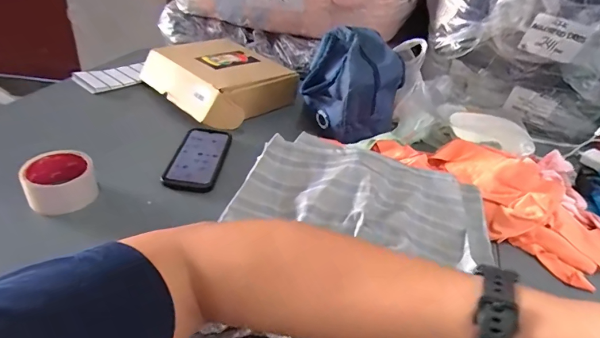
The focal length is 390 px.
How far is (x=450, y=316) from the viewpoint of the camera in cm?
21.1

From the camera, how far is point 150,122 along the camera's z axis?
775mm

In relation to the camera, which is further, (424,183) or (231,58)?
(231,58)

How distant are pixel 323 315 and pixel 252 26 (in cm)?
93.0

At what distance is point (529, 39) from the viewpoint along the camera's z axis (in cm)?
77.2

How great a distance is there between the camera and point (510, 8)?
760 millimetres

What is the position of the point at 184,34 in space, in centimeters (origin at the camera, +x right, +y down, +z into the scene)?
(-31.7, -37.0, 107.7)

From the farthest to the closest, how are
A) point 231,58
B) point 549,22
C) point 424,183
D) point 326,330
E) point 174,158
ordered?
point 231,58
point 549,22
point 174,158
point 424,183
point 326,330

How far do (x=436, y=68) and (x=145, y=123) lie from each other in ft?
2.299

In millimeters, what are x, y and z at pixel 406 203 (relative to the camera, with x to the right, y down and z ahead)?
(152, 49, 561)

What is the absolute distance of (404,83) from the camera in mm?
793

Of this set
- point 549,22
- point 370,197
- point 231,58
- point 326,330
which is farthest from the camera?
point 231,58

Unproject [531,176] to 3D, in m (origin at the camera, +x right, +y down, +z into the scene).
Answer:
(0.373, 0.012, 0.628)

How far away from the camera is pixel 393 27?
3.256 feet

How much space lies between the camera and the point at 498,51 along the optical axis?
32.53 inches

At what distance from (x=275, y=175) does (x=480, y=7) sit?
22.50 inches

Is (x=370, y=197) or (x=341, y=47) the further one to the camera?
(x=341, y=47)

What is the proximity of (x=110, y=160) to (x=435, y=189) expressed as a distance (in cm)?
55.1

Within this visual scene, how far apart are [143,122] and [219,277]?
0.625m

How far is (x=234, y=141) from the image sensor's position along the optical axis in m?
0.737

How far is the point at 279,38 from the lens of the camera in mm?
1041

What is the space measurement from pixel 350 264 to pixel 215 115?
0.557 m

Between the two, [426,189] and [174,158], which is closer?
[426,189]
